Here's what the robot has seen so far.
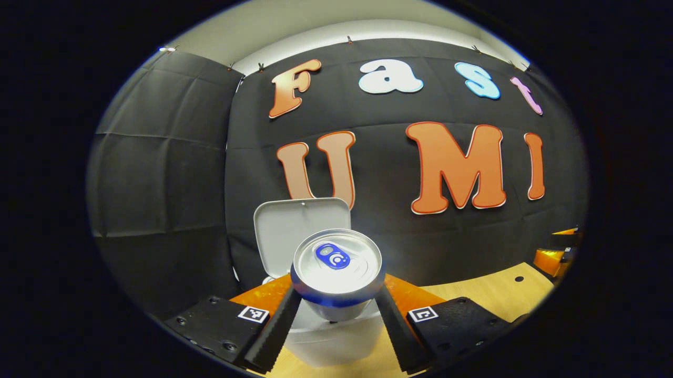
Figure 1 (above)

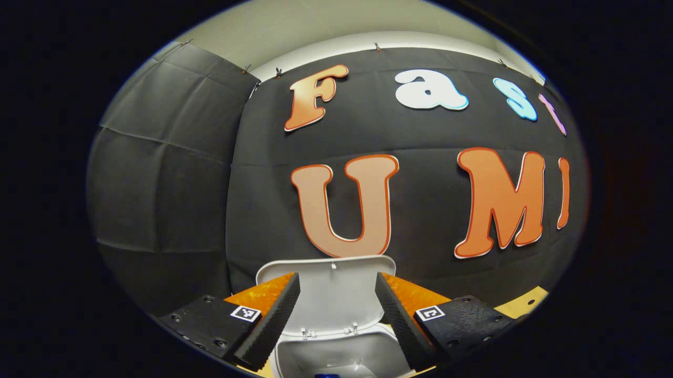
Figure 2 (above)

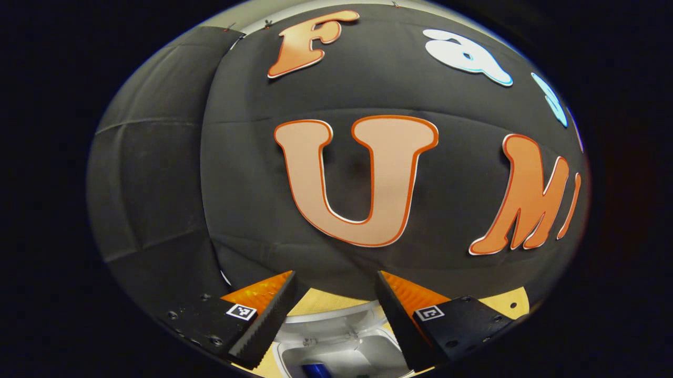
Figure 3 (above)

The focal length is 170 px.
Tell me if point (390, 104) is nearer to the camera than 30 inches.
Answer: yes
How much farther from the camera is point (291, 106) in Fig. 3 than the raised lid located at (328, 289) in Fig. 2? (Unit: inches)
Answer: 6.3
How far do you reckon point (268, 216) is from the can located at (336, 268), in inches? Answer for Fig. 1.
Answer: 10.4
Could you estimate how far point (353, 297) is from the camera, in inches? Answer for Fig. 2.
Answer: 8.3
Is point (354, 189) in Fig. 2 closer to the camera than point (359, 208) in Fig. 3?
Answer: no
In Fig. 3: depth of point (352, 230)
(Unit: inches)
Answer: 14.9
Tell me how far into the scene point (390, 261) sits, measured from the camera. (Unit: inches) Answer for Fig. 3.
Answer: 14.5
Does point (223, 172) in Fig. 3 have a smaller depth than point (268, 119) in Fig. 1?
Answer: yes
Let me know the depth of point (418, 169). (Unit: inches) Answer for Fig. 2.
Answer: 15.5
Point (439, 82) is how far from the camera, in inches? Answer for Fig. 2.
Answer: 15.2
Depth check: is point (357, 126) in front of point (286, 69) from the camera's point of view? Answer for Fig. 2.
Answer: yes
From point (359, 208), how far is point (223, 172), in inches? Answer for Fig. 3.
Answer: 16.4
